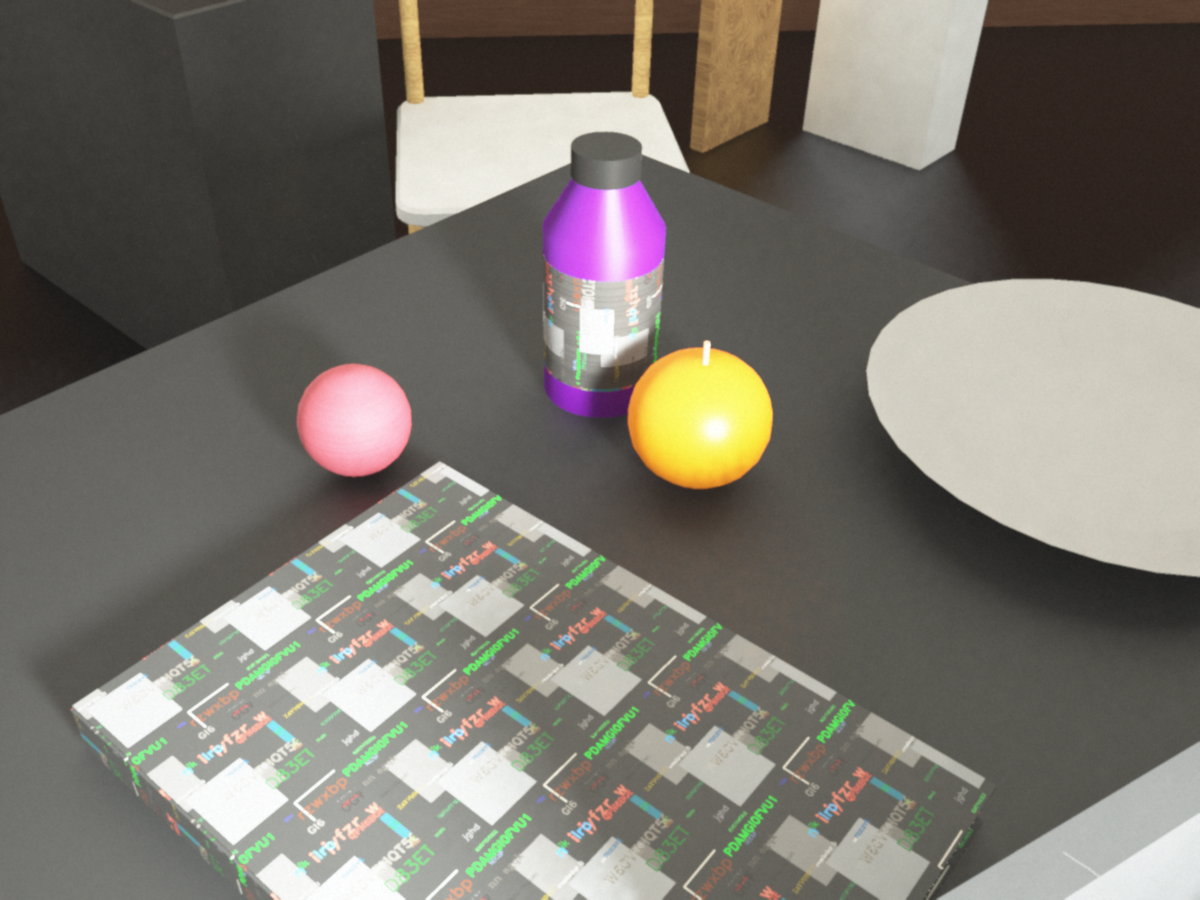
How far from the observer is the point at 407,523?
45.0 centimetres

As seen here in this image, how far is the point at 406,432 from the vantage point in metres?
0.490

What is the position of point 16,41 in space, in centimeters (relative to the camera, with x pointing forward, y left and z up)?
(192.1, 96.7, 67.7)

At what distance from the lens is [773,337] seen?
0.597 meters

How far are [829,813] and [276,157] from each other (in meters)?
1.624

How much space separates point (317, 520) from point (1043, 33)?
3784 mm

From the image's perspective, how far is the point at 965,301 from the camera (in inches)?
23.16

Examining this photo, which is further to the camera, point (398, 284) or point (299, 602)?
point (398, 284)

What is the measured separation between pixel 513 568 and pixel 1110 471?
10.68 inches

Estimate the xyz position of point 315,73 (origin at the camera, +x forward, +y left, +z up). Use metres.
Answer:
(1.757, 0.431, 0.571)

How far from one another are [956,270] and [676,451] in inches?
84.91

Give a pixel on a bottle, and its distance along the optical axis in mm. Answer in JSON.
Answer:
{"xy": [601, 279], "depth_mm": 494}

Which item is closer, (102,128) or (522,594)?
(522,594)

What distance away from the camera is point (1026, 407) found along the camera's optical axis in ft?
1.795

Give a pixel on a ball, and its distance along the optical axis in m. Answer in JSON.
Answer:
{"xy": [354, 420], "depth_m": 0.471}

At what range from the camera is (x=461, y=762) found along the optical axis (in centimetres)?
36.4

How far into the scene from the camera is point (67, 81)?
1859mm

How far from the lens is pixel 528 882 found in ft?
1.089
